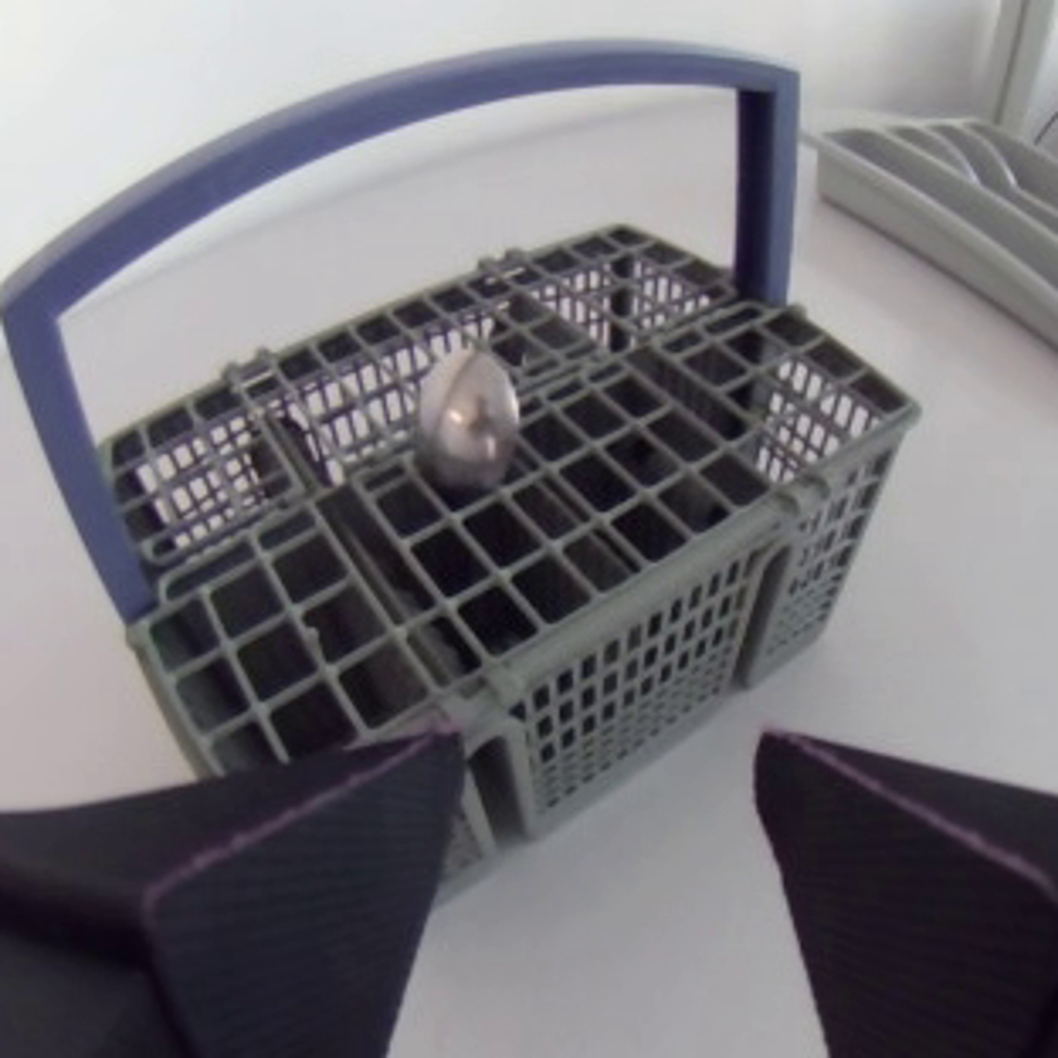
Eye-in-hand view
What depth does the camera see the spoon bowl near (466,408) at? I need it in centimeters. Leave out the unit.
18
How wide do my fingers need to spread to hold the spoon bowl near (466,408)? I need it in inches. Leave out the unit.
1
